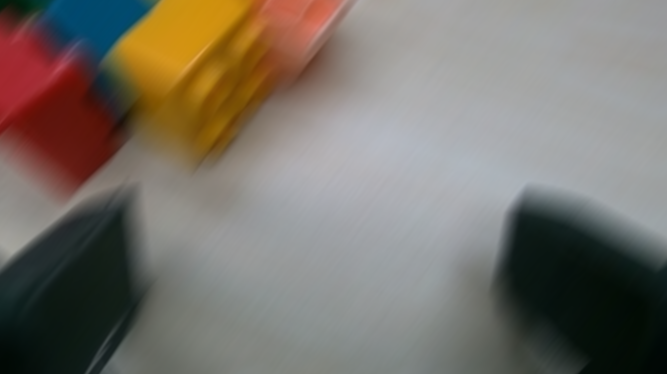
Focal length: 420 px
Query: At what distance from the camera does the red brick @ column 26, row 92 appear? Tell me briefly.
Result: Looks like 8.7 centimeters.
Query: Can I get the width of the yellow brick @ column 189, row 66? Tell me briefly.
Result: About 4.0 centimeters.
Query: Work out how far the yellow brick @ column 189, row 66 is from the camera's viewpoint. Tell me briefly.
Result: Roughly 8.9 centimeters.
